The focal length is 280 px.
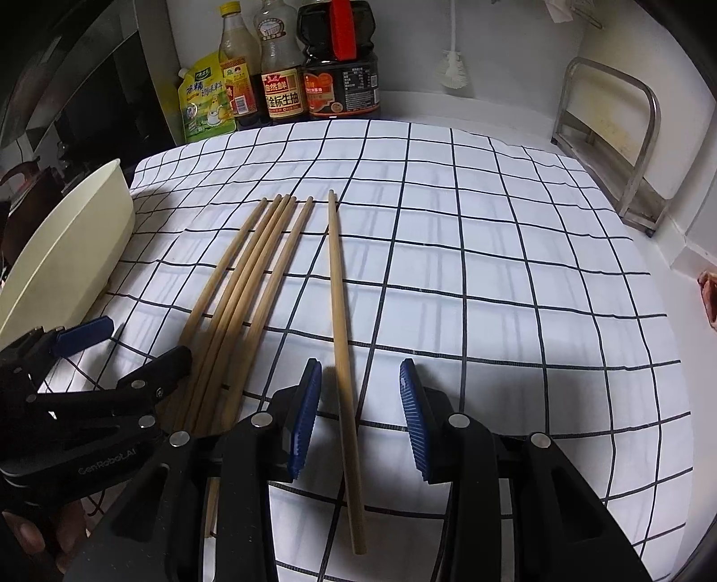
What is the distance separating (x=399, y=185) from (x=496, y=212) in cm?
8.5

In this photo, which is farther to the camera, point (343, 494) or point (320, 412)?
point (320, 412)

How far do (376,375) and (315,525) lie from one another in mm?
78

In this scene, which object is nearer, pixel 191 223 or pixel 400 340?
pixel 400 340

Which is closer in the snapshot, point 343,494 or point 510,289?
point 343,494

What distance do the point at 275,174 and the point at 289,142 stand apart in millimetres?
66

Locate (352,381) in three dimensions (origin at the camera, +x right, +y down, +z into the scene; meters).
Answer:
(-0.004, 0.036, 0.128)

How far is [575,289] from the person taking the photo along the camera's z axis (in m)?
0.145

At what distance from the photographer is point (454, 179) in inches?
8.71

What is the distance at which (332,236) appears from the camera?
18.4 centimetres

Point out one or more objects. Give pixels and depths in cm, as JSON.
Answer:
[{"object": "black grid", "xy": [493, 278], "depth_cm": 15.8}, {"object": "single chopstick", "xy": [343, 354], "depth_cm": 13.6}]

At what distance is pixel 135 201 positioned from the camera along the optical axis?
278 millimetres

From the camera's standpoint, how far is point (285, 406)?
0.285 ft

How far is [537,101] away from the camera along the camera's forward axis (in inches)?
10.77

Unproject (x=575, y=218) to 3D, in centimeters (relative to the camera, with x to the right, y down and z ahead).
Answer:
(19.0, -7.7, 17.9)

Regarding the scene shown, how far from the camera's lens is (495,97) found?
11.60 inches

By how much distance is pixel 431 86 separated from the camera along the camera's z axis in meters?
0.309

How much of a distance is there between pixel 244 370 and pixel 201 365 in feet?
0.098
